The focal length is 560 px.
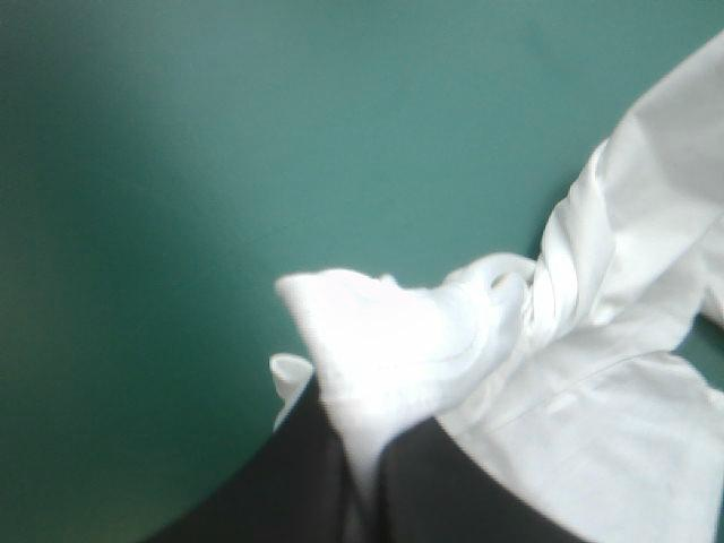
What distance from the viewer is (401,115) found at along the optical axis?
462mm

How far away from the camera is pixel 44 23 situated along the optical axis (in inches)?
19.33

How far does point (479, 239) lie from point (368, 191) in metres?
0.093

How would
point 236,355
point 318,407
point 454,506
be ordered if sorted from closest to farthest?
point 454,506 → point 318,407 → point 236,355

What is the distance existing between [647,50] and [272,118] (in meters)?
0.324

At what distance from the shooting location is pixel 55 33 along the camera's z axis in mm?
487

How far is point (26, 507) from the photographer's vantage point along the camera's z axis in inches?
14.49

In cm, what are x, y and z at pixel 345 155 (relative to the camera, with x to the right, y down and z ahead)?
(-1.0, -7.1, 45.0)

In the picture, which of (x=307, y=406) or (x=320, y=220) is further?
(x=320, y=220)

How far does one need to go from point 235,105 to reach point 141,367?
0.219 metres

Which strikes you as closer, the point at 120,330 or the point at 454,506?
the point at 454,506

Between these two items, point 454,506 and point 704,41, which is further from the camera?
point 704,41

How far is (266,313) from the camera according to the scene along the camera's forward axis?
406 millimetres

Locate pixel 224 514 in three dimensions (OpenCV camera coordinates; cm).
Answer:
(-1.5, 3.0, 6.3)

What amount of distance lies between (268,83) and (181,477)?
31.0 cm

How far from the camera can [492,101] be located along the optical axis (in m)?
0.466

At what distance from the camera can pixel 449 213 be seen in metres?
0.434

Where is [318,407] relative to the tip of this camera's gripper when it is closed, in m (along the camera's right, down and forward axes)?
(-0.008, -0.005, -0.029)

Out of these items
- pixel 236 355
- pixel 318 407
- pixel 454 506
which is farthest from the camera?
pixel 236 355

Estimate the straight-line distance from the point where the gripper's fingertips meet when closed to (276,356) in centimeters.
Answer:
27.8

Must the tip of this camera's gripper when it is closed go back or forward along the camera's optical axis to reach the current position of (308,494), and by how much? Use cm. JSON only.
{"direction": "back", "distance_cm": 5.3}

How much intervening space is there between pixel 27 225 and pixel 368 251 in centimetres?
26.0

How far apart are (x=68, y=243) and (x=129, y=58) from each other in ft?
0.554

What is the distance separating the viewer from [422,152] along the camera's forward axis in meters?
0.451

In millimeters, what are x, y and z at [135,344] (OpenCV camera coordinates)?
(-158, 72, 401)

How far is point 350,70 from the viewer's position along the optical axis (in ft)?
1.564

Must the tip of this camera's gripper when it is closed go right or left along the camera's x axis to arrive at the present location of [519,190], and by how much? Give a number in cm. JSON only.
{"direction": "right", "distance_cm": 12.6}
